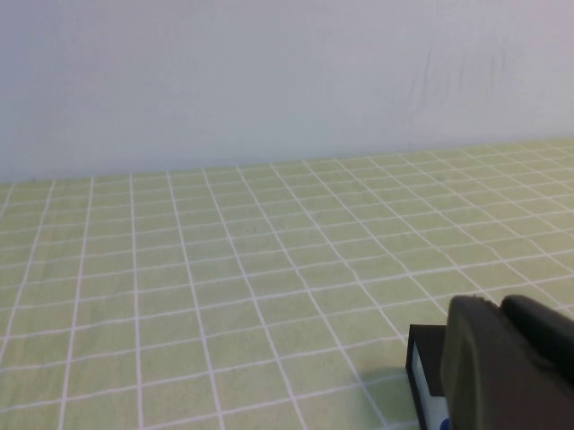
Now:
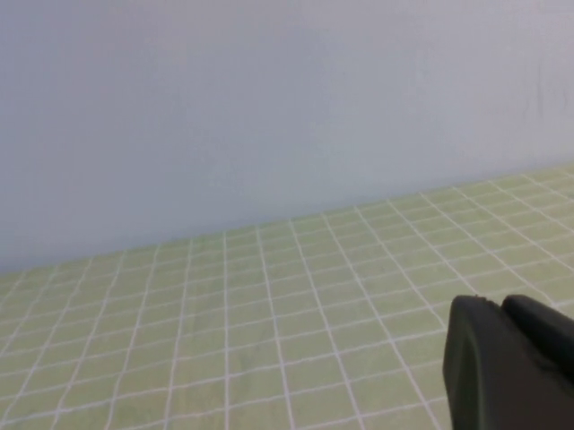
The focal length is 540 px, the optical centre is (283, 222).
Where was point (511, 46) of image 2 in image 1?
[402, 25]
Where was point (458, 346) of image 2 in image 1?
on the gripper
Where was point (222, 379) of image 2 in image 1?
[68, 331]
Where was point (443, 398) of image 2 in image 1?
[296, 356]
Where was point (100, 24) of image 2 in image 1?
out of view
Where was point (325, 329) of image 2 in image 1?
[188, 284]
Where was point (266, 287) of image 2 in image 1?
[132, 238]
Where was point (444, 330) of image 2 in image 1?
[307, 291]
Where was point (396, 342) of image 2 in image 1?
[259, 300]
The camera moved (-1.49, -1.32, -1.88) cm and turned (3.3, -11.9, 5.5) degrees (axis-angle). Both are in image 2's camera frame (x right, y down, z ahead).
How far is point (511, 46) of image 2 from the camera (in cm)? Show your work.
Same point in image 1: (402, 25)
Lens distortion: small
Without the rotation = (402, 25) rotated by (-3.3, 11.9, -5.5) degrees = (504, 31)
Parallax in y = 31 - 46 = -15 px
Pixels from centre = 31 - 222 = -191 px
Depth = (focal length * move down - pixels from centre * move ahead) / parallax = (540 * (-1.32) - (-191) * (-1.88)) / (-15) = (-712.8 - 359.08) / (-15) = -1071.88 / (-15) = 71.5 cm
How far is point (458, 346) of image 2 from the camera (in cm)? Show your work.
Same point in image 1: it moves with the camera, so can't triangulate
Depth by eye: about 10.5 cm
